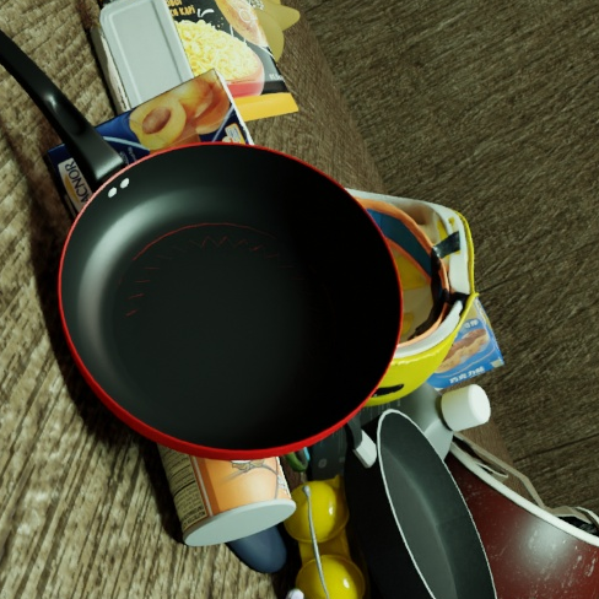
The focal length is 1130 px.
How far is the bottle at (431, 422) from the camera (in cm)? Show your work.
Opposite edges: (314, 477), (489, 399)
True span ≈ 17.9 cm
Span in the image = √((489 − 314)² + (477 − 399)²) = 192 px
Distance = focal length × true span ÷ span in the image = 1130 × 17.9 ÷ 192 = 105.3 cm
